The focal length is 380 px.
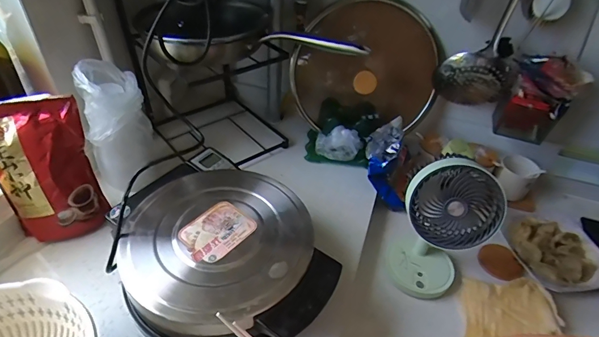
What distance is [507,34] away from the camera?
2.551ft

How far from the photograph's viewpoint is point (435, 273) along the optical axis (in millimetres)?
694

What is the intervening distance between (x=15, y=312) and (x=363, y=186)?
2.036 ft

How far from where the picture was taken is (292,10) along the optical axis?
0.79 m

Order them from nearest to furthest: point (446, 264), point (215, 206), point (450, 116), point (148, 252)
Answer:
point (148, 252) → point (215, 206) → point (446, 264) → point (450, 116)

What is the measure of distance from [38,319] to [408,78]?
0.86 m

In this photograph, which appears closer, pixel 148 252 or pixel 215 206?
pixel 148 252

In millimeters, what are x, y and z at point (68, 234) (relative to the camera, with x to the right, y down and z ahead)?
(-403, 114, 657)

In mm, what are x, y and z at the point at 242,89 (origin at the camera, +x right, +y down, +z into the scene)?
(-154, -212, 1017)

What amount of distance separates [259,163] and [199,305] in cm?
41.1

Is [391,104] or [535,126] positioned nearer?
[535,126]

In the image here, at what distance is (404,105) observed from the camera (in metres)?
1.04

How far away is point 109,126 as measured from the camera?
0.65 metres

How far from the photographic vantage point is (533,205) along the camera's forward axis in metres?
0.89

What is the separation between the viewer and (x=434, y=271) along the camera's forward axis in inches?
27.45

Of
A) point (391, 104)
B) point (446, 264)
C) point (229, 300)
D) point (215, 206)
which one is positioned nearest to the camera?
point (229, 300)

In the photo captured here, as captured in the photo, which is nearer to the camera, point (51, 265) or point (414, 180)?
point (414, 180)

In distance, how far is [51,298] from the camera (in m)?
0.48

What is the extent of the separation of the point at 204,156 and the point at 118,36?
303mm

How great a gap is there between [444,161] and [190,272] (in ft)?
1.29

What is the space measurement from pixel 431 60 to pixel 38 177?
2.538 ft

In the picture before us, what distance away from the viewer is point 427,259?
2.329 ft

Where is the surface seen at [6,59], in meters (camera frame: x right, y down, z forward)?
(-0.482, -0.180, 0.619)
